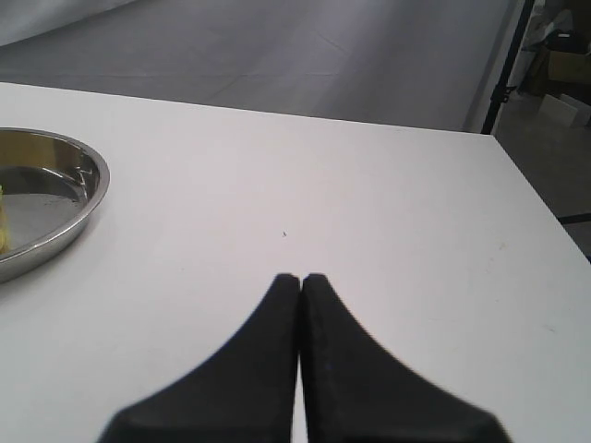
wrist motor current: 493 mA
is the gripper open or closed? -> it looks closed, since the dark fingers at the bottom come together with just a thin line between them.
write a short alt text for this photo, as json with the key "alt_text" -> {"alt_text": "a mostly bare white table with a round metal dish at the left edge and a dark shape at the bottom"}
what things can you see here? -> there's a white tabletop, a shallow round metal dish with something yellow in it, a dark pointed shape at the bottom, and a grey backdrop with a black pole behind the table.
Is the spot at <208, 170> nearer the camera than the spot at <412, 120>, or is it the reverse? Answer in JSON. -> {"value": "spot at <208, 170>"}
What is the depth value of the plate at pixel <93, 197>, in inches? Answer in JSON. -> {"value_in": 15.7}
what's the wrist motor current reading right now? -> 493 mA
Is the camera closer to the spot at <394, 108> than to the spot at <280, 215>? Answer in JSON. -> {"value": false}
